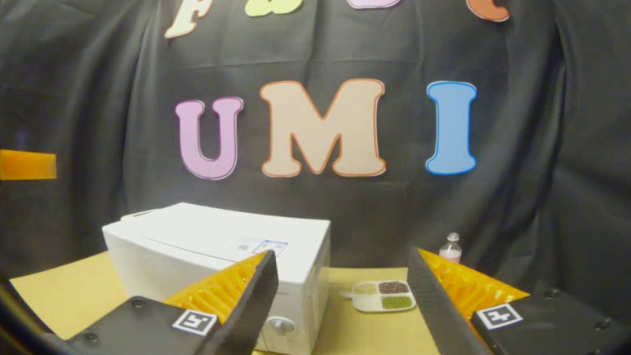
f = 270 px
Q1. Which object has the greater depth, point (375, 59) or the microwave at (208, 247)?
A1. Of point (375, 59) and the microwave at (208, 247), the more distant from the viewpoint is point (375, 59).

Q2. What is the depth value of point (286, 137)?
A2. The range from the camera to point (286, 137) is 760 mm.

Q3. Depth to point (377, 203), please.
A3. Relative to the camera, point (377, 203) sits at a depth of 737 mm.

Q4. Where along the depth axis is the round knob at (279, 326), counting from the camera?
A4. Relative to the camera, the round knob at (279, 326) sits at a depth of 348 mm.

